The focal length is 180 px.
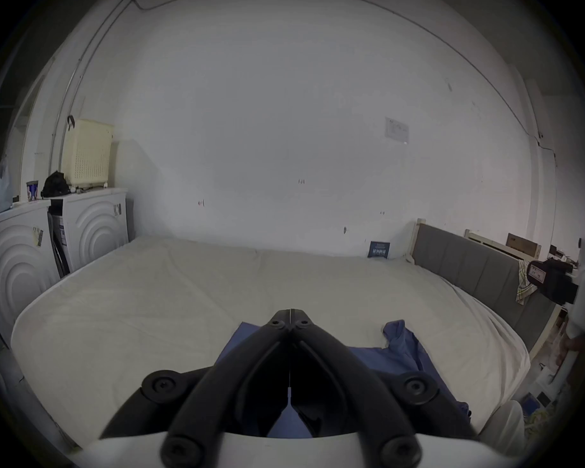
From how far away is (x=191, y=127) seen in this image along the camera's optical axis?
96.4cm

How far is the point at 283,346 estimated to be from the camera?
0.273ft

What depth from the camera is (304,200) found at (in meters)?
1.148

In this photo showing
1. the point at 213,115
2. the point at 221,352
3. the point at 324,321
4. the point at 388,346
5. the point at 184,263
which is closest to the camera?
the point at 221,352

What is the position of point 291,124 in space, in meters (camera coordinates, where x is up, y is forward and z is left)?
(0.695, 1.022, 0.006)

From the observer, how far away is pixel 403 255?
1304 millimetres

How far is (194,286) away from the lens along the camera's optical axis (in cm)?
60.8

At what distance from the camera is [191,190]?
42.25 inches

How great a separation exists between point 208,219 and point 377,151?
125.0 centimetres

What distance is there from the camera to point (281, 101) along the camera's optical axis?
975 mm

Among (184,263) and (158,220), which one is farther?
(158,220)

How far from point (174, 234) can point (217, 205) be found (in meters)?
0.410

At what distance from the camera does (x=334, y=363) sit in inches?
2.29

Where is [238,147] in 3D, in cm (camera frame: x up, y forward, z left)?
(54.7, 103.3, 34.2)

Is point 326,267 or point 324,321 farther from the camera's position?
point 326,267

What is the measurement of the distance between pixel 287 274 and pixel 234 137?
2.933 ft

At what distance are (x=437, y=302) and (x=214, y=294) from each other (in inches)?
37.82

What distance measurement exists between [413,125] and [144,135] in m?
2.085

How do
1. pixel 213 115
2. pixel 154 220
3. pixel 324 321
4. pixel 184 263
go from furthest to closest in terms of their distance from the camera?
pixel 154 220 > pixel 213 115 > pixel 184 263 > pixel 324 321

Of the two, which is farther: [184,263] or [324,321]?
[184,263]

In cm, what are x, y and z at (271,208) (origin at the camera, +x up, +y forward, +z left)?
(16.3, 114.5, 13.3)

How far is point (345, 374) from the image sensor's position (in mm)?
52

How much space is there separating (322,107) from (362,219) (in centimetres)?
81.6
